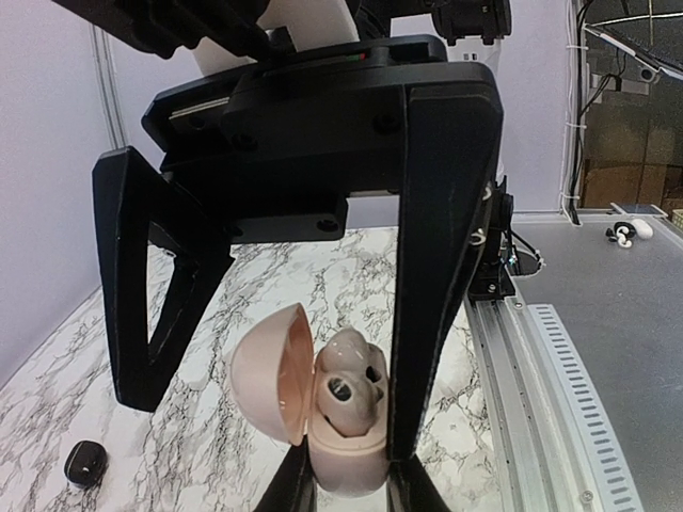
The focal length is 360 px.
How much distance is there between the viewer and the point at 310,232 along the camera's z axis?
5.22 inches

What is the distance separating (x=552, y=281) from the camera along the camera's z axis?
0.487 metres

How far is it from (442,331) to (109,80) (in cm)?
93.9

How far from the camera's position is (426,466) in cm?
27.1

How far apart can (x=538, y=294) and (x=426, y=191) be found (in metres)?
0.476

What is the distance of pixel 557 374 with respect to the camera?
1.096 ft

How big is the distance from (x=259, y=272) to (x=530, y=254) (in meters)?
0.466

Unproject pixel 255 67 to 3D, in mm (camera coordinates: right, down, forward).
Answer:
(-27, -57, 92)

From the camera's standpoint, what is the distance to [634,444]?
0.776 feet

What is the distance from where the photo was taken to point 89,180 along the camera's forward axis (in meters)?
0.648

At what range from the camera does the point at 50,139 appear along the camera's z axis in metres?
0.528

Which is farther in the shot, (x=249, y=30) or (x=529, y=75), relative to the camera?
(x=529, y=75)

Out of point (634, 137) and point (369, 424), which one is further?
point (634, 137)

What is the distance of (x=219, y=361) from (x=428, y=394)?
0.407 meters

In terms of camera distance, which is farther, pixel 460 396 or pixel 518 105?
pixel 518 105

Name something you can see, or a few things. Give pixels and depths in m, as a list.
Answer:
- lid (267, 373): 0.073 m
- metal rail (535, 364): 0.354 m
- pale pink charging case (344, 432): 0.073 m

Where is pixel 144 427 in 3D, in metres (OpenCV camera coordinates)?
(-0.227, 0.182, 0.329)

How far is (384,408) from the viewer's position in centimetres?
7.9
